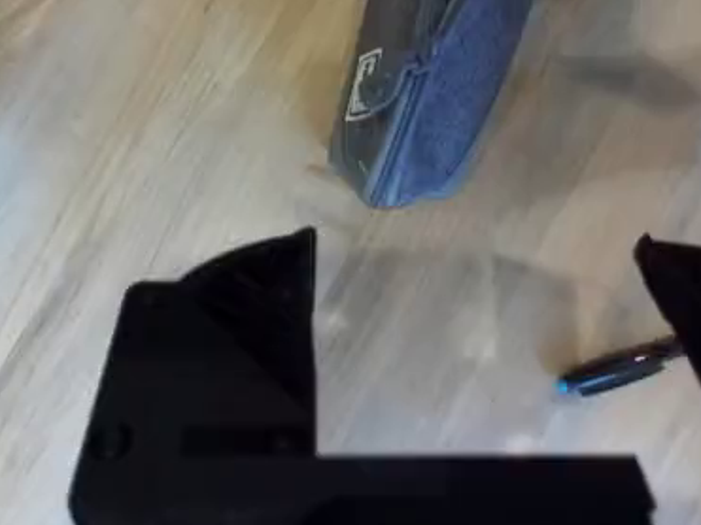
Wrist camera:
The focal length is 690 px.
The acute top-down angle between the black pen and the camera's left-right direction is 19 deg.
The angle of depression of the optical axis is 86 deg.
